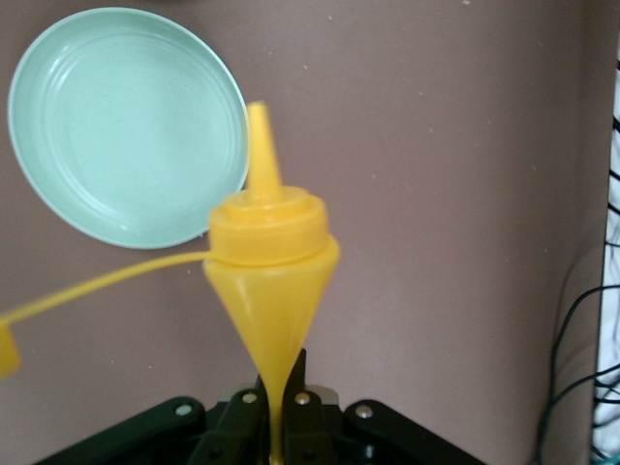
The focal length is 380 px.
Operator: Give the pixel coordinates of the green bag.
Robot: There isn't a green bag in this view.
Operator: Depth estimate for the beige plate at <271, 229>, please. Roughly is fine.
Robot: I'd need a view that shows the beige plate, and this one doesn't.
Operator: So which is further, point <595, 335> or the mint-green plate at <126, 127>?
Robot: point <595, 335>
Operator: Compared with point <105, 19>, is the bottle at <272, 280> farther from the camera?
Robot: no
